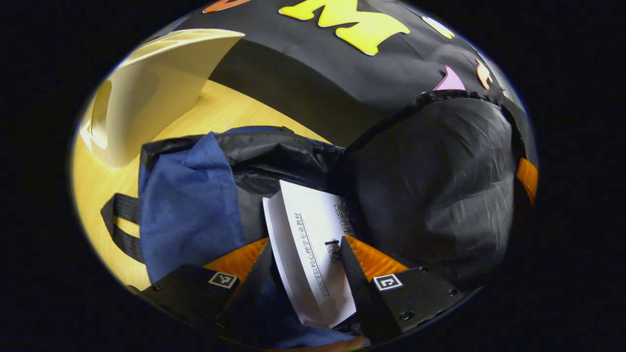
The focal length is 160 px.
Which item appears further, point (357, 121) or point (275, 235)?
point (357, 121)

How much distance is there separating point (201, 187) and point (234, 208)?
40 mm

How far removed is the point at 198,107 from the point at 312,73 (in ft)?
0.99

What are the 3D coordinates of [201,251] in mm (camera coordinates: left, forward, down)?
(90, 88, 67)

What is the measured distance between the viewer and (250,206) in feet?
0.51

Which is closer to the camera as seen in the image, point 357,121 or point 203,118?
point 203,118

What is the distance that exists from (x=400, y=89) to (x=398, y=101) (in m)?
0.05

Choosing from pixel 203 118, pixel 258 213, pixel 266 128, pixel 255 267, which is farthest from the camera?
pixel 266 128

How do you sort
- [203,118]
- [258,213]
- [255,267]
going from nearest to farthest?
1. [255,267]
2. [258,213]
3. [203,118]

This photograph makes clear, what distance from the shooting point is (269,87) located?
1.167ft

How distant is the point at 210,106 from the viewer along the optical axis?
236 millimetres

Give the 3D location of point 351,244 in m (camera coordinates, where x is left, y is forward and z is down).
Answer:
(-0.036, 0.126, 0.069)

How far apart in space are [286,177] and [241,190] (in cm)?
6.6

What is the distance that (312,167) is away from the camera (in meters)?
0.20

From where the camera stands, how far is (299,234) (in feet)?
0.40

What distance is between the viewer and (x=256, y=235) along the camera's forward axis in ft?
0.46

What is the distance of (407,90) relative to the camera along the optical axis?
347mm

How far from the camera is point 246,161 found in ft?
0.55

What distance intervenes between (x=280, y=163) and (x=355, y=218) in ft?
0.40

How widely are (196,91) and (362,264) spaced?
32.5cm

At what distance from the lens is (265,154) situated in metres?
0.17

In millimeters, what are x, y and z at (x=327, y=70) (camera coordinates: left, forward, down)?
(-43, 323, -334)
